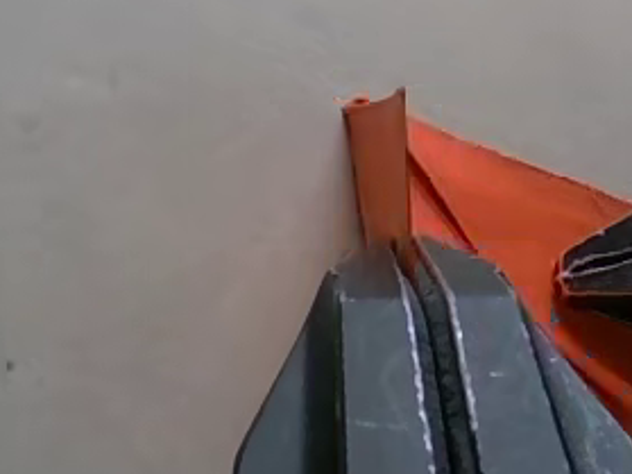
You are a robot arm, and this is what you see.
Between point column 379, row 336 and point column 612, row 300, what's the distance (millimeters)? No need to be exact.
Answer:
94
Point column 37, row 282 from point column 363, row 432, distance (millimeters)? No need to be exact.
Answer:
62
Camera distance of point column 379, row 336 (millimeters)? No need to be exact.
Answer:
72
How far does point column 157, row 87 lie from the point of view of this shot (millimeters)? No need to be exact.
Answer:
136
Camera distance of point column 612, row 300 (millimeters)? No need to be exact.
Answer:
154
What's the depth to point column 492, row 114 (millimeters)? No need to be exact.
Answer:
169
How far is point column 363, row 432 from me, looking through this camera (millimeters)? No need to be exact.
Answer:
64
